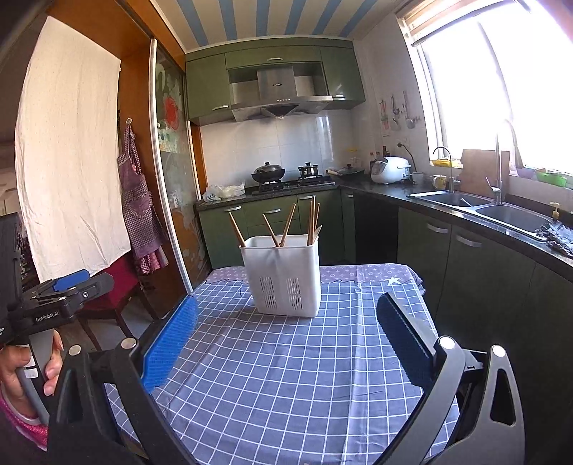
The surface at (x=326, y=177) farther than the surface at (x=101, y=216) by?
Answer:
Just about 1.21 m.
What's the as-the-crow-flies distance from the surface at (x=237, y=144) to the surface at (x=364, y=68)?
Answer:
Around 1.59 m, point to point.
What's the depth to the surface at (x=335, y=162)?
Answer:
The depth is 2.35 m.
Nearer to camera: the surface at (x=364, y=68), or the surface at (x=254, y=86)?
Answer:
The surface at (x=364, y=68), it seems.
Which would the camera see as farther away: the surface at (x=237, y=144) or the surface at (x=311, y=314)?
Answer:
The surface at (x=237, y=144), it's more distant.
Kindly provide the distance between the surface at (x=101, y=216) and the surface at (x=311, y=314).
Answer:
I get 1.19 m.
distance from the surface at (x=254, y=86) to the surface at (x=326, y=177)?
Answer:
I'd say 1.29 m.
